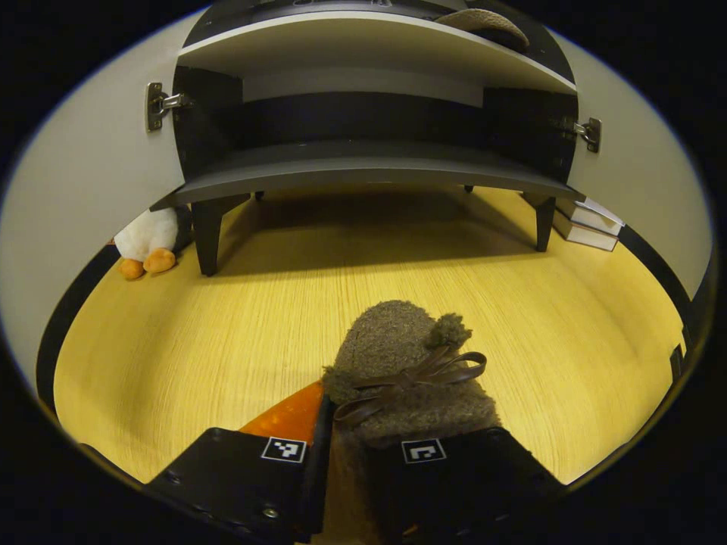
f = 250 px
Give the pixel coordinates of a light wooden floor. 260,318
Where in the image can you see the shoe cabinet? 366,174
